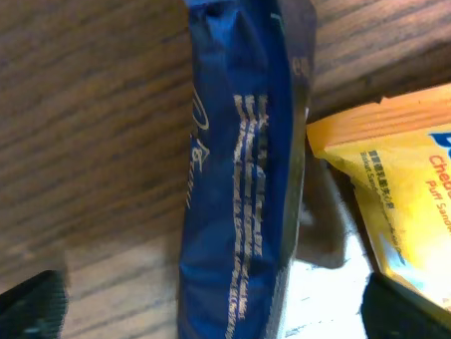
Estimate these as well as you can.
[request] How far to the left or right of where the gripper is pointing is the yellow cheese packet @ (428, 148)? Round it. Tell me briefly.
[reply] Something like 0.05 meters right.
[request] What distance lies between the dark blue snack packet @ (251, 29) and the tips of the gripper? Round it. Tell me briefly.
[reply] Roughly 0.07 meters.
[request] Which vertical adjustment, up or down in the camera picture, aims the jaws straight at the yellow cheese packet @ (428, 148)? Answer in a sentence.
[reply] Nudge it up.
